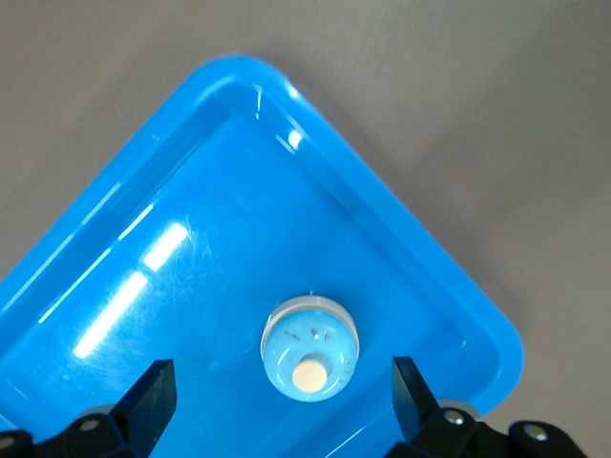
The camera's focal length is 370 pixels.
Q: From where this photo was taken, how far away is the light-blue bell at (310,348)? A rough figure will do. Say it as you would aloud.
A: Two hundred fifteen millimetres
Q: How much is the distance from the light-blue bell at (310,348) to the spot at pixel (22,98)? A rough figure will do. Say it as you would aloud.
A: Two hundred thirty-three millimetres
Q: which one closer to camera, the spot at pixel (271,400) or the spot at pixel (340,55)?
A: The spot at pixel (340,55)
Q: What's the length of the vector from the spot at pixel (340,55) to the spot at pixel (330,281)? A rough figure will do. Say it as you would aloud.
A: One hundred forty millimetres
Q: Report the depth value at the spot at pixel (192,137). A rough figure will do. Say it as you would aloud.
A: Two hundred fourteen millimetres
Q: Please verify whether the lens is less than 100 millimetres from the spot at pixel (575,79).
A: No
